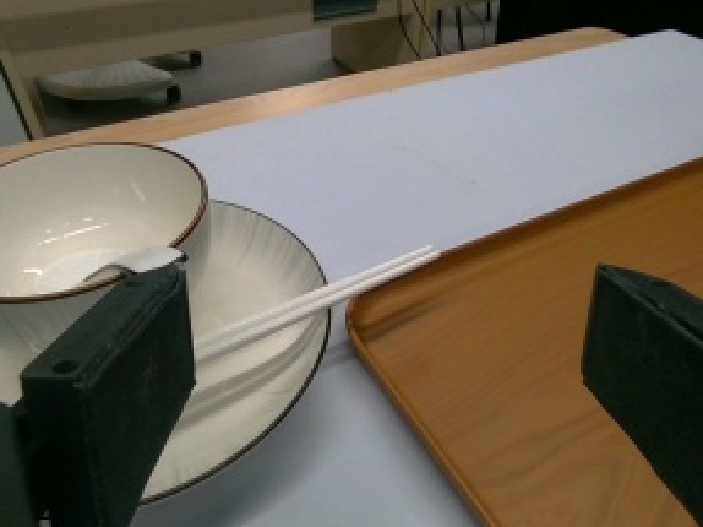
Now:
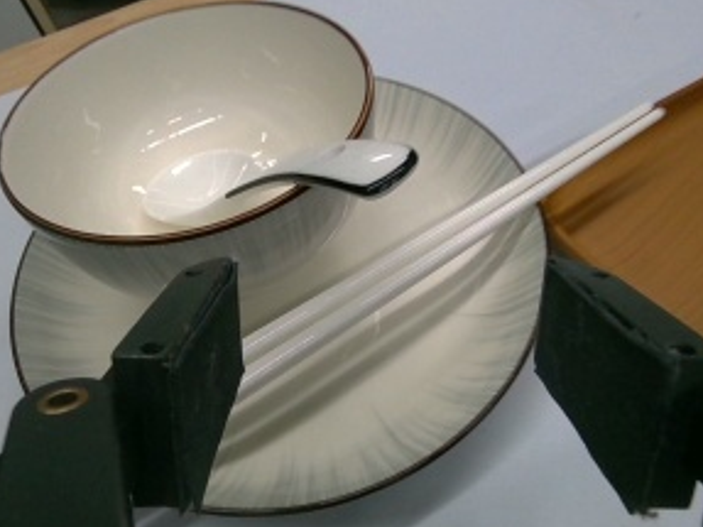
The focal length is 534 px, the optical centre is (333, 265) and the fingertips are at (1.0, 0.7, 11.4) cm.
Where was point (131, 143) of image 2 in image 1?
[30, 237]
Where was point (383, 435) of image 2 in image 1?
[171, 475]
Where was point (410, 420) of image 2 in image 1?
[194, 466]
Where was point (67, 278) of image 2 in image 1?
out of view
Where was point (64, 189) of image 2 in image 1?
out of view
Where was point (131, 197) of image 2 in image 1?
[24, 277]
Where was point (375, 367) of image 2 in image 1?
[186, 426]
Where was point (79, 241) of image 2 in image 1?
out of view
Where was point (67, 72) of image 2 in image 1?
out of view
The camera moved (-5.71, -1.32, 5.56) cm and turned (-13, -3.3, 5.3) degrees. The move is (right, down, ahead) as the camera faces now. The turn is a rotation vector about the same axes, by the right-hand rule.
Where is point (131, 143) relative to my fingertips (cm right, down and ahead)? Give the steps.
Match in image 1: (30, 237)
Lens distortion: small
Corrected for the turn = (30, 237) rotated by (13, 3.3, -5.3) degrees = (54, 142)
Disparity in x = 54 - 131 = -77 px
Pixels from centre = 54 - 333 = -279 px
Depth = (focal length * move right - pixels from centre * move ahead) / disparity = (534 * (-5.71) - (-279) * 5.56) / (-77) = (-3049.14 - (-1551.24)) / (-77) = -1497.9 / (-77) = 19.5 cm
Right of the camera = (x - centre x) * depth / focal length = (131 - 333) * 19.5 / 534 = -7.4 cm
Down from the camera = (y - centre y) * depth / focal length = (143 - 265) * 19.5 / 534 = -4.5 cm
Offset = (right, down, depth) - fingertips = (-7.4, -4.5, 19.5) - (1.0, 0.7, 11.4) = (-8.4, -5.2, 8.1) cm
Between the fingers? no
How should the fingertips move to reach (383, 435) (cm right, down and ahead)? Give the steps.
Match in image 1: (171, 475)
Lens distortion: small
Corrected for the turn = (171, 475) rotated by (13, 3.3, -5.3) degrees = (226, 354)
Disparity in x = 226 - 383 = -157 px
Pixels from centre = 226 - 333 = -107 px
Depth = (focal length * move right - pixels from centre * move ahead) / disparity = (534 * (-5.71) - (-107) * 5.56) / (-157) = (-3049.14 - (-594.92)) / (-157) = -2454.22 / (-157) = 15.6 cm
Right of the camera = (x - centre x) * depth / focal length = (383 - 333) * 15.6 / 534 = 1.5 cm
Down from the camera = (y - centre y) * depth / focal length = (435 - 265) * 15.6 / 534 = 5.0 cm
Offset = (right, down, depth) - fingertips = (1.5, 5.0, 15.6) - (1.0, 0.7, 11.4) = (0.5, 4.3, 4.2) cm
Between the fingers? no
